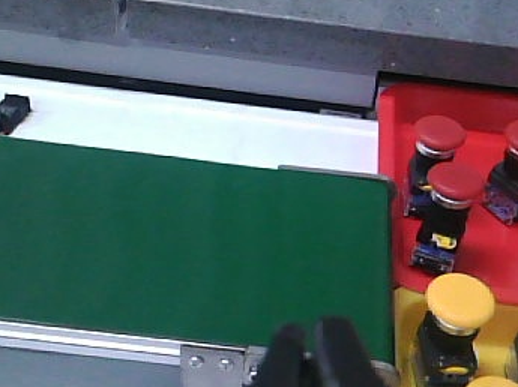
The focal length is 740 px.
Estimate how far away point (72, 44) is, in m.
0.656
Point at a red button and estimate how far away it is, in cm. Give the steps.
Pixel: (439, 131)
Endpoints: (416, 133), (464, 133)
Apparent span = 464 - 416 = 48 px
Physical span ~ 3.5 cm
Depth = focal length * physical span / apparent span = 740 * 3.5 / 48 = 54.0 cm
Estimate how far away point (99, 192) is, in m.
0.461
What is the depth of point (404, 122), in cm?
66.2
